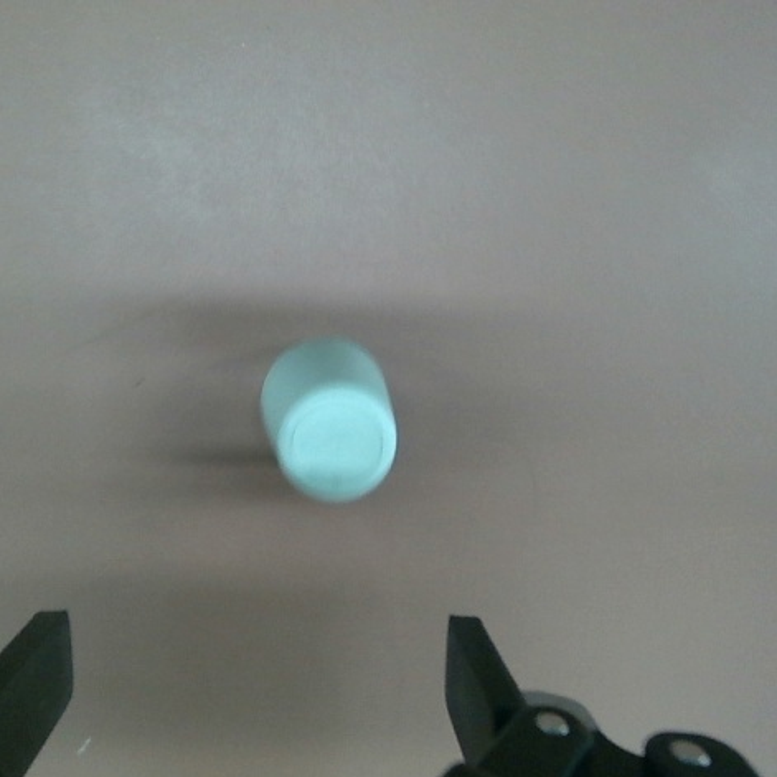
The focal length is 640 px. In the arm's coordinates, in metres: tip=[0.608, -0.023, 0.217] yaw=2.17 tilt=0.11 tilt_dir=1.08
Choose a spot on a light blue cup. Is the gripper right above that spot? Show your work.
Light blue cup: pixel (324, 400)
Where the gripper would land: (266, 433)
Error right in the image ≈ 0.027 m
Error up in the image ≈ 0.030 m
Image right, in the arm's axes = (cos(yaw), sin(yaw)) = (cos(2.17), sin(2.17)) = (-0.564, 0.826)
Image up, in the arm's axes = (-sin(yaw), cos(yaw)) = (-0.826, -0.564)
Move = error right × image right + error up × image up = 0.027 × (-0.564, 0.826) + 0.030 × (-0.826, -0.564) = (-0.040, 0.005) m
Target = tip + move = (0.608, -0.023) + (-0.040, 0.005) = (0.568, -0.018) m
Distance to move = √((-0.040)² + 0.005²) = 0.040 m
Lined up (within 0.02 m)? 0.040 ≥ 0.02, so no
